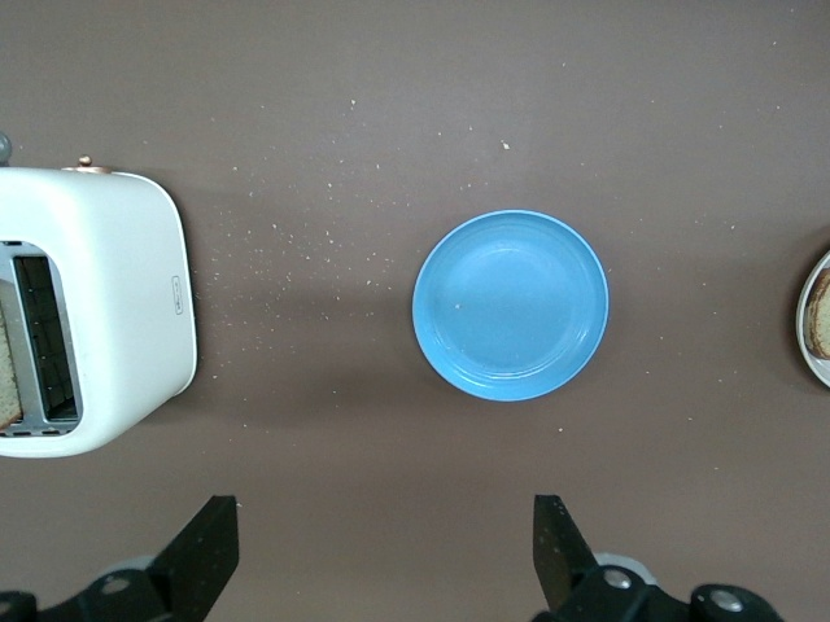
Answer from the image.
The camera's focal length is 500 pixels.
<question>Does the blue plate seen at column 511, row 306 measure narrower than 33 cm? True or false?</question>
<answer>True</answer>
<question>Moving the blue plate seen at column 511, row 306 horizontally to reach the white toaster: right or left?</question>
<answer>left</answer>
